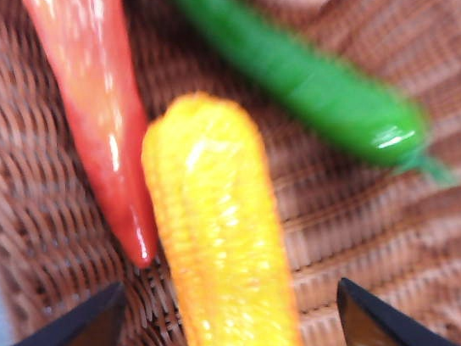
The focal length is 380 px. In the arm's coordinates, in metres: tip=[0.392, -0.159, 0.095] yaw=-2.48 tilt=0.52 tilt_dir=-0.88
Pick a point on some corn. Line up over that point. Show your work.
Corn: at (222, 257)
Spot straight below the gripper: (236, 287)
Gap right in the picture ≈ -0.004 m
Gap up in the picture ≈ 0.011 m
Picture right, in the arm's axes = (cos(yaw), sin(yaw)) = (cos(-2.48), sin(-2.48)) = (-0.789, -0.614)
Picture up, in the arm's axes = (-sin(yaw), cos(yaw)) = (0.614, -0.789)
Move = gap right × picture right + gap up × picture up = -0.004 × (-0.789, -0.614) + 0.011 × (0.614, -0.789) = (0.010, -0.006) m
New position = tip + move = (0.392, -0.159) + (0.010, -0.006) = (0.402, -0.165) m
Distance to move = √(0.010² + (-0.006)²) = 0.012 m
Lined up to begin with (within 0.02 m)? 0.012 < 0.02, so yes
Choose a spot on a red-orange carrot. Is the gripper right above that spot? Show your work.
Red-orange carrot: at (98, 104)
Spot straight below the gripper: (236, 287)
Gap right in the picture ≈ -0.055 m
Gap up in the picture ≈ 0.074 m
Picture right, in the arm's axes = (cos(yaw), sin(yaw)) = (cos(-2.48), sin(-2.48)) = (-0.789, -0.614)
Picture up, in the arm's axes = (-sin(yaw), cos(yaw)) = (0.614, -0.789)
Move = gap right × picture right + gap up × picture up = -0.055 × (-0.789, -0.614) + 0.074 × (0.614, -0.789) = (0.089, -0.025) m
New position = tip + move = (0.392, -0.159) + (0.089, -0.025) = (0.481, -0.184) m
Distance to move = √(0.089² + (-0.025)²) = 0.092 m
Lined up (within 0.02 m)? 0.092 ≥ 0.02, so no
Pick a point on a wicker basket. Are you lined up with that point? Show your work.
Wicker basket: at (362, 248)
Spot straight below the gripper: (236, 287)
Gap right in the picture ≈ 0.061 m
Gap up in the picture ≈ 0.016 m
Picture right, in the arm's axes = (cos(yaw), sin(yaw)) = (cos(-2.48), sin(-2.48)) = (-0.789, -0.614)
Picture up, in the arm's axes = (-sin(yaw), cos(yaw)) = (0.614, -0.789)
Move = gap right × picture right + gap up × picture up = 0.061 × (-0.789, -0.614) + 0.016 × (0.614, -0.789) = (-0.038, -0.050) m
New position = tip + move = (0.392, -0.159) + (-0.038, -0.050) = (0.354, -0.209) m
Distance to move = √((-0.038)² + (-0.050)²) = 0.063 m
Lined up (within 0.02 m)? 0.063 ≥ 0.02, so no
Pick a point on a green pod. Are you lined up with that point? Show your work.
Green pod: at (320, 87)
Spot straight below the gripper: (236, 287)
Gap right in the picture ≈ 0.037 m
Gap up in the picture ≈ 0.084 m
Picture right, in the arm's axes = (cos(yaw), sin(yaw)) = (cos(-2.48), sin(-2.48)) = (-0.789, -0.614)
Picture up, in the arm's axes = (-sin(yaw), cos(yaw)) = (0.614, -0.789)
Move = gap right × picture right + gap up × picture up = 0.037 × (-0.789, -0.614) + 0.084 × (0.614, -0.789) = (0.022, -0.089) m
New position = tip + move = (0.392, -0.159) + (0.022, -0.089) = (0.414, -0.248) m
Distance to move = √(0.022² + (-0.089)²) = 0.092 m
Lined up (within 0.02 m)? 0.092 ≥ 0.02, so no
